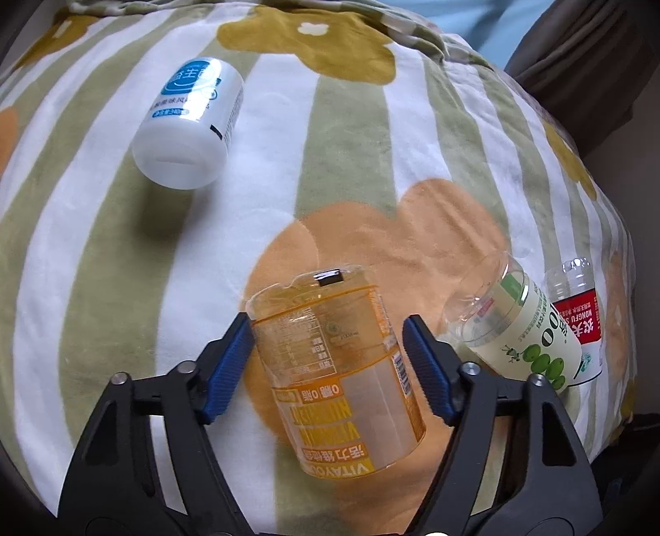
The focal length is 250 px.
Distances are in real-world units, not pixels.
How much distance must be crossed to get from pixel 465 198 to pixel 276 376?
21.1cm

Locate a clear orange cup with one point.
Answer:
[338, 371]

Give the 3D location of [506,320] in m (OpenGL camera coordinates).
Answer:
(0.096, -0.035, -0.111)

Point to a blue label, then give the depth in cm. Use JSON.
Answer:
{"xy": [184, 80], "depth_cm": 10.4}

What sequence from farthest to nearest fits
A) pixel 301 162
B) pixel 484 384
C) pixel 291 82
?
1. pixel 291 82
2. pixel 301 162
3. pixel 484 384

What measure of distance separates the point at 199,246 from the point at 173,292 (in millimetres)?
30

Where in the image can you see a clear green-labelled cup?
(515, 325)

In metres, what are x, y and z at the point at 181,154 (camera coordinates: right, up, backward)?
(-0.078, 0.053, -0.110)

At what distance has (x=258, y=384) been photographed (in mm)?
111

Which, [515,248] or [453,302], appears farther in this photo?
[515,248]

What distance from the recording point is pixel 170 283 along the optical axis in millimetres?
117

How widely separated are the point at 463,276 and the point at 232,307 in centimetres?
15.9

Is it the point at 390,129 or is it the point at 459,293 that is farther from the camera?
the point at 390,129

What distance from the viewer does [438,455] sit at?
0.114m

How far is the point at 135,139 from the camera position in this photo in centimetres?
9.6

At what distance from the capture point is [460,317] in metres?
0.143

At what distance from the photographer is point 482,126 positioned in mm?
264

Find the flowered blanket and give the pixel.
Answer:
[103, 256]

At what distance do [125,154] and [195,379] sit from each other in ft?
0.548

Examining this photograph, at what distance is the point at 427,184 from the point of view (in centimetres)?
19.5

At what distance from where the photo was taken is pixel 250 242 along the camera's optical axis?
0.454 ft
